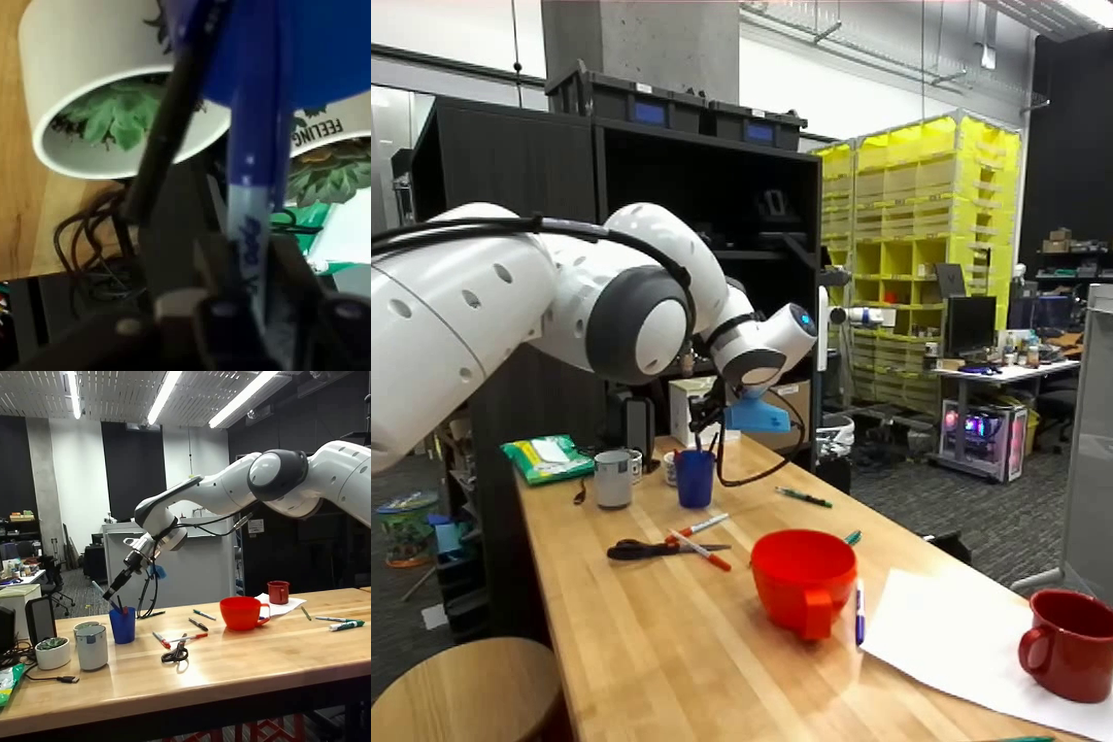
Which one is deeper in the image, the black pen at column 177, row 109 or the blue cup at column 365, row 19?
The blue cup is further away.

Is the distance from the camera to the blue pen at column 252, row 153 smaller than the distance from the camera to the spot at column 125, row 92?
Yes.

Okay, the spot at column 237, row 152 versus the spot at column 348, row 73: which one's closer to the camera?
The spot at column 237, row 152, by the look of it.

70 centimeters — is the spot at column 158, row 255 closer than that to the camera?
Yes.

